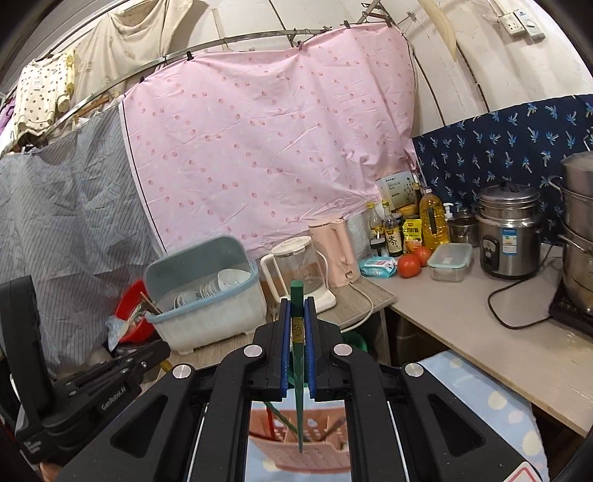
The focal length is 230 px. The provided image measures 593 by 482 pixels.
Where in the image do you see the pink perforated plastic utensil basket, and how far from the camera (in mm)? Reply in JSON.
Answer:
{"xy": [293, 445], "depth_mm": 226}

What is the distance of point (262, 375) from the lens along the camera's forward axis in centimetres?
6.8

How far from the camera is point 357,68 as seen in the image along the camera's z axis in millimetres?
793

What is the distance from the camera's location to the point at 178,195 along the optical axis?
2.563 ft

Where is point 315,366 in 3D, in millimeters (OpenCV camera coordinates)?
(6, 40, 71)

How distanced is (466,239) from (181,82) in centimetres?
132.6

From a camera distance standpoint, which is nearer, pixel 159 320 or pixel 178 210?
pixel 159 320

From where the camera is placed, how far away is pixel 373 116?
2.927ft

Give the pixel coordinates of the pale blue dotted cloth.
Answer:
[478, 393]

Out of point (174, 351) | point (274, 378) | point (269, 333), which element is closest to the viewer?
point (274, 378)

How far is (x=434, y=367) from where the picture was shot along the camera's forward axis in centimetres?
40.7

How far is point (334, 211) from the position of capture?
0.976 metres

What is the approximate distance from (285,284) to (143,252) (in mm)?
606

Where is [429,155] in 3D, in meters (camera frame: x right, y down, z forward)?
(0.648, -0.468, 0.936)

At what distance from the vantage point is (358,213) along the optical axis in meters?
1.026

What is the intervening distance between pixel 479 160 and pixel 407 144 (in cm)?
41.5

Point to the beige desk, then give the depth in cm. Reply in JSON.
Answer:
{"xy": [481, 333], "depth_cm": 38.1}

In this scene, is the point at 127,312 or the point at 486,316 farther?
the point at 127,312

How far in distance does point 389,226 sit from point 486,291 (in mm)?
526

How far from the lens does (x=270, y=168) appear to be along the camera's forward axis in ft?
2.807
